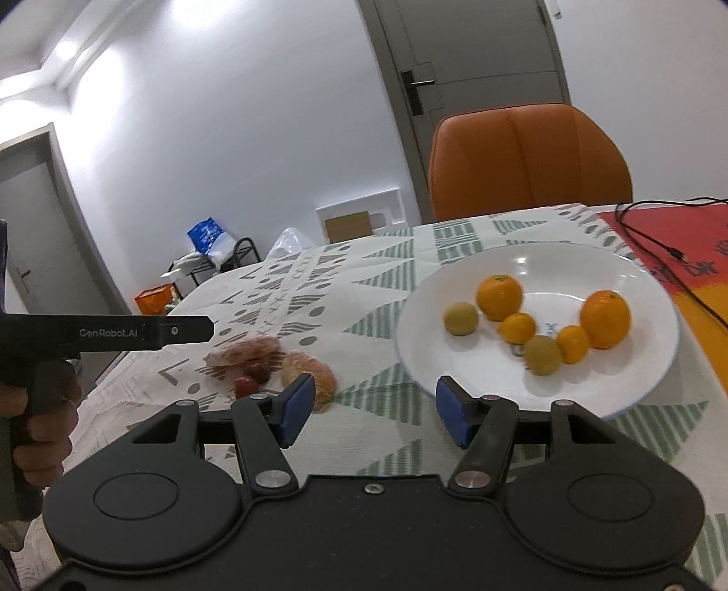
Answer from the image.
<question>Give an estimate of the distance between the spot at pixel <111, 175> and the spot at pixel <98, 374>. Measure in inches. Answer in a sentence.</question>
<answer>The distance separating the spot at pixel <111, 175> and the spot at pixel <98, 374> is roughly 59.6 in.</answer>
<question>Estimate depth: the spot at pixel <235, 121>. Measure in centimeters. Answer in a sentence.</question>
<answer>The estimated depth of the spot at pixel <235, 121> from the camera is 157.7 cm.</answer>
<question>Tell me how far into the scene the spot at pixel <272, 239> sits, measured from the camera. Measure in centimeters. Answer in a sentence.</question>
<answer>In camera coordinates, the spot at pixel <272, 239> has a depth of 191.7 cm.</answer>
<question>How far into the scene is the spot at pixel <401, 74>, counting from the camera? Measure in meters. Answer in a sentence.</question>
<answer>The spot at pixel <401, 74> has a depth from the camera of 1.345 m.</answer>
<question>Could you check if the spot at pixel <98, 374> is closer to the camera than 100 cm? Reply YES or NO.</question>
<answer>NO.</answer>
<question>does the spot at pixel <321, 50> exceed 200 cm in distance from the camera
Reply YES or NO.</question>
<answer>NO.</answer>
